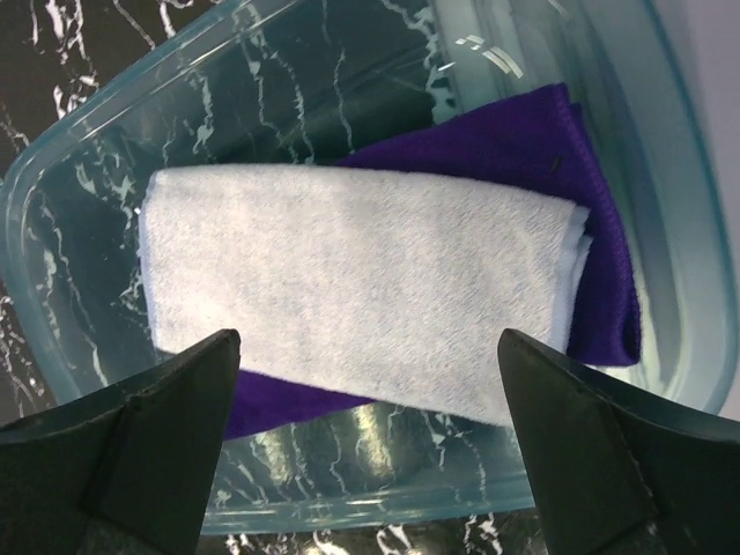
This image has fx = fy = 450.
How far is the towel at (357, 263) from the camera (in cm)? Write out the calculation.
True size ≈ 12.5 cm
Edges: (331, 390), (376, 172)
Size in the image = √((376 − 331)² + (390 − 172)²) = 223 px
Depth = focal length × true size ÷ size in the image = 450 × 12.5 ÷ 223 = 25.2 cm
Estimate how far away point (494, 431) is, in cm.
28.5
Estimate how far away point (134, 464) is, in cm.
8.4
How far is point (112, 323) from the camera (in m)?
0.371
